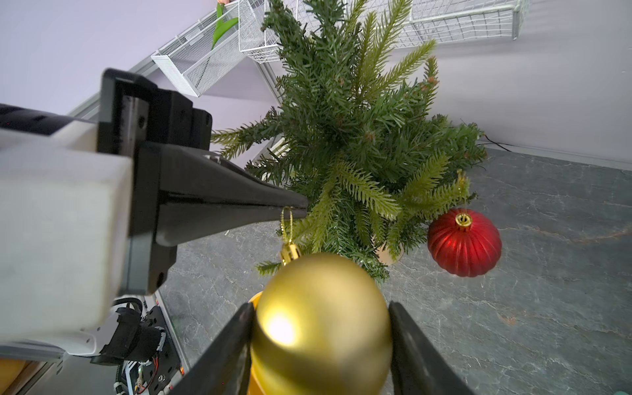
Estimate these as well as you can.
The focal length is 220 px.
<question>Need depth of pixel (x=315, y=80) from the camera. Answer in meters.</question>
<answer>0.200</answer>
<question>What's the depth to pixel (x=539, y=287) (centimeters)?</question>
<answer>31.9</answer>
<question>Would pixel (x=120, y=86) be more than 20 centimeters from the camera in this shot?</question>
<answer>no</answer>
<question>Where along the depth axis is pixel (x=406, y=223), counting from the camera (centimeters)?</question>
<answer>22.9</answer>
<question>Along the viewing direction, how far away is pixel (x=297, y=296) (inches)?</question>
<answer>3.0</answer>
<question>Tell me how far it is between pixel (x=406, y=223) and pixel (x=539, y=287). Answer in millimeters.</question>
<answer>265</answer>
